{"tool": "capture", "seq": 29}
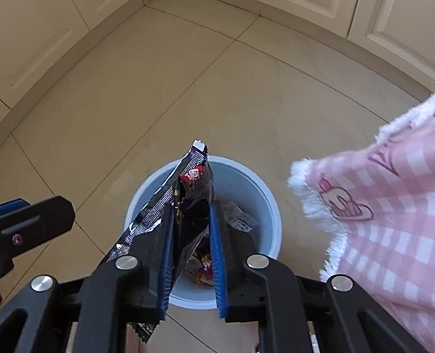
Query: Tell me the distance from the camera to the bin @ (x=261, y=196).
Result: 0.440 m.
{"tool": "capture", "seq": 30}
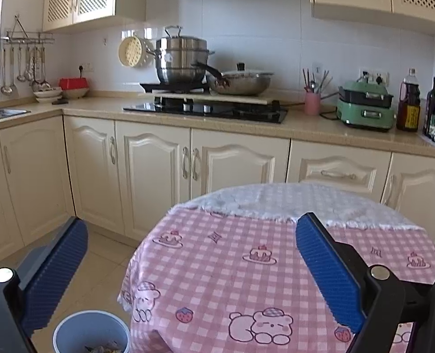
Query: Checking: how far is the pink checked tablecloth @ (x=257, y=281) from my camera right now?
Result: 0.388 m.
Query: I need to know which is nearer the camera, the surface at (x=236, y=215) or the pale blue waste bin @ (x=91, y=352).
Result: The surface at (x=236, y=215).
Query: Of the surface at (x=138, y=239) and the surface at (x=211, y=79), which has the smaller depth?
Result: The surface at (x=211, y=79).
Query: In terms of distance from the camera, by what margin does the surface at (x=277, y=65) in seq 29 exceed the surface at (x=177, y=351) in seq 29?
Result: 0.254 m.
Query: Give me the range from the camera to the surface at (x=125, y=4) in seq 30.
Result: 1.392 m.
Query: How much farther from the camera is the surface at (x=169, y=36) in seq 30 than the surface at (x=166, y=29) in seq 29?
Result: 0.318 m.
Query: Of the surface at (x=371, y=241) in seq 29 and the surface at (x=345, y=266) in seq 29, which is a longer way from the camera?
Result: The surface at (x=345, y=266) in seq 29.
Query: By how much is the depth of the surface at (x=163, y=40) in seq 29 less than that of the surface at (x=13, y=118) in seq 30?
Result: 0.143 m.
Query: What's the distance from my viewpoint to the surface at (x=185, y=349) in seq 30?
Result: 0.273 m.
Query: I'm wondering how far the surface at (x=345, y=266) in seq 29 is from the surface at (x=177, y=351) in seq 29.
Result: 0.543 m.
